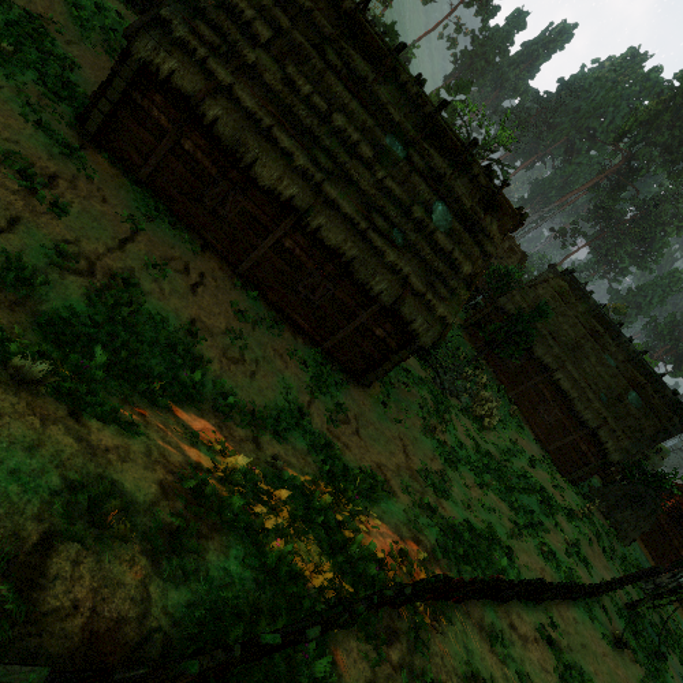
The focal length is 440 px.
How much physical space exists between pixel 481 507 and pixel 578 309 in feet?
67.8

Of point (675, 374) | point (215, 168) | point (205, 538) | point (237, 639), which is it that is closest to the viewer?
point (237, 639)

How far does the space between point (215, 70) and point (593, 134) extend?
86567 millimetres

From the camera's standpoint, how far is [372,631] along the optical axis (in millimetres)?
7014

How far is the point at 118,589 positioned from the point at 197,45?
40.3 ft

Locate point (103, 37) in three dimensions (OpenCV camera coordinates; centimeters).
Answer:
(-896, -1142, 1567)

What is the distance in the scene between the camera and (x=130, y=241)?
1103 cm

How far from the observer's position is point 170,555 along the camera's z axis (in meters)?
4.76

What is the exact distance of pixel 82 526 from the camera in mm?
4116

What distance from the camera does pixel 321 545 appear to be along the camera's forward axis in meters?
7.66

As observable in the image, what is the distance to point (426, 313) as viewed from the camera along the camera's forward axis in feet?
48.1

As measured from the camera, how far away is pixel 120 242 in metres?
10.7

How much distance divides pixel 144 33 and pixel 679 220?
90.9 meters

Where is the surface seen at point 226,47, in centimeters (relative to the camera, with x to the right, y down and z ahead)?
(-313, -797, 1142)

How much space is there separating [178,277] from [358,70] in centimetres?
852

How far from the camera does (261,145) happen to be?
11.9 metres

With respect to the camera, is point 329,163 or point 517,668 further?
point 329,163

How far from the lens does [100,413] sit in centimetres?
573

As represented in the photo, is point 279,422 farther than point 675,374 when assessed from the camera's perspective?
No

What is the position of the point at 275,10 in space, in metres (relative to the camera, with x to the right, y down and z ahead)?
(-1.89, -9.40, 11.98)

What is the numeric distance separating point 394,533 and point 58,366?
766cm

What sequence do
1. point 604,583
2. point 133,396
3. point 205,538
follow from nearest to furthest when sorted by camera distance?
point 205,538
point 133,396
point 604,583
